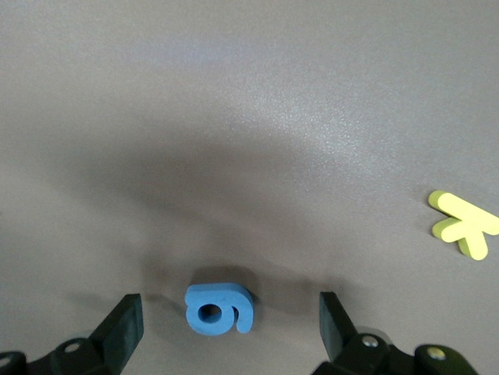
Input: For the blue letter at [219, 307], what's the left/right correction for the gripper?
Output: 0.006 m to the left
Input: How far does the blue letter at [219, 307] lie from the point of view of this shot?
Options: 0.259 m | 0.054 m | 0.091 m | 0.153 m
Output: 0.153 m
